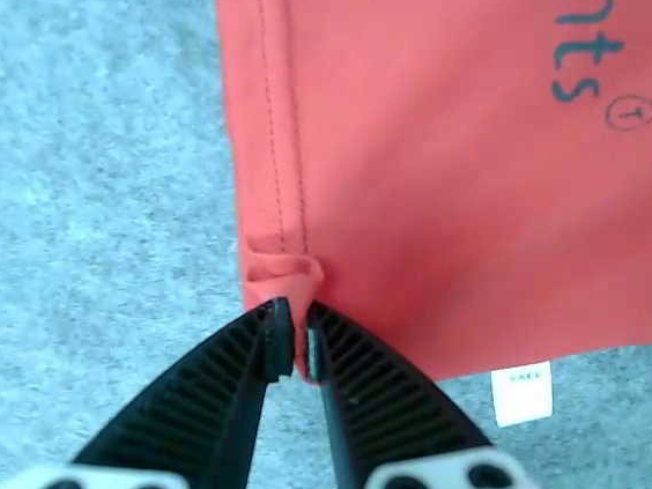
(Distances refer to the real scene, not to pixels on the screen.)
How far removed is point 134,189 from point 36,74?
0.039 m

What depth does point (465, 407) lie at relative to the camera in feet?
0.661

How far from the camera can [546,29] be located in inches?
5.05

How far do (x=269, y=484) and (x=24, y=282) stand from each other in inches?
4.84

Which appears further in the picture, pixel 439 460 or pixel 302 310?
pixel 302 310

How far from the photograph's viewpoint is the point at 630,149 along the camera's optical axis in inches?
5.60

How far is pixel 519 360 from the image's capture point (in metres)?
0.172

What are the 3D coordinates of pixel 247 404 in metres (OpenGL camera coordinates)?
(-0.015, -0.031, -0.105)

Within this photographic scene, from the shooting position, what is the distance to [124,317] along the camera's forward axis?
0.586 feet

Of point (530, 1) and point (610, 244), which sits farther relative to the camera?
point (610, 244)

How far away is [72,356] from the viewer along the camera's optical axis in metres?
0.187

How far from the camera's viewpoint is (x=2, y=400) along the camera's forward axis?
0.197 meters

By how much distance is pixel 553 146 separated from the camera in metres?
0.141

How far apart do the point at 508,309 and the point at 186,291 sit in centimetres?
10.2

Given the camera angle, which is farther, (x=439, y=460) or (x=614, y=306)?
(x=614, y=306)

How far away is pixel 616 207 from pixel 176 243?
0.427 feet

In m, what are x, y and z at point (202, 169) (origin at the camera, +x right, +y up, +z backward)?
(-0.036, 0.022, -0.154)

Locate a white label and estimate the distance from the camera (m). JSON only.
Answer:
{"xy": [524, 391], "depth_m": 0.198}
